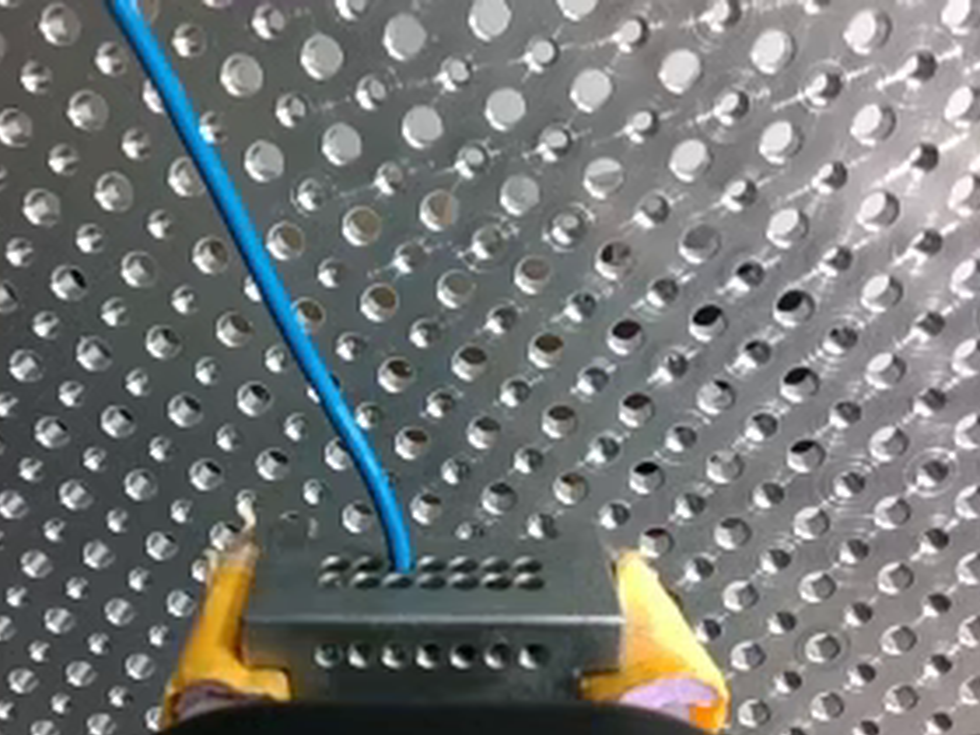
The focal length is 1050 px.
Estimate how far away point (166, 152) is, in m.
0.261
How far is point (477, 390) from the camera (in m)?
0.277
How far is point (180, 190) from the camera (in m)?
0.265
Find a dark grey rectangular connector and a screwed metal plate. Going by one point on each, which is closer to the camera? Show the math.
Dark grey rectangular connector: at (477, 628), depth ≈ 11.4 cm
Screwed metal plate: at (715, 250), depth ≈ 25.5 cm
Depths: 11.4 < 25.5
Answer: dark grey rectangular connector
